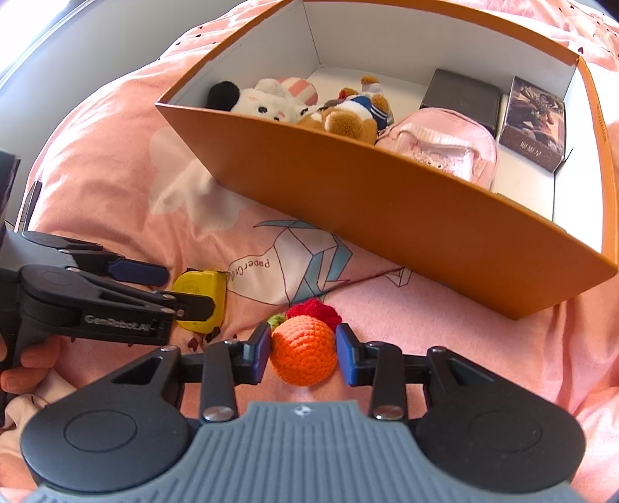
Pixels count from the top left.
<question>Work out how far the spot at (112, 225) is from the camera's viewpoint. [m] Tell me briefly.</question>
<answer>Roughly 0.205 m from the viewpoint.</answer>
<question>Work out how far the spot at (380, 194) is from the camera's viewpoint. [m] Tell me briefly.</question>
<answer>Roughly 0.122 m from the viewpoint.</answer>
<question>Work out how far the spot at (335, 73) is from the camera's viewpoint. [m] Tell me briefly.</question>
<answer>Roughly 0.281 m from the viewpoint.</answer>
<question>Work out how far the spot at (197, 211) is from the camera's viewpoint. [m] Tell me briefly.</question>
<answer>Roughly 0.213 m from the viewpoint.</answer>
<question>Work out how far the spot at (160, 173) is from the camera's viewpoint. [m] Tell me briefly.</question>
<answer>Roughly 0.237 m from the viewpoint.</answer>
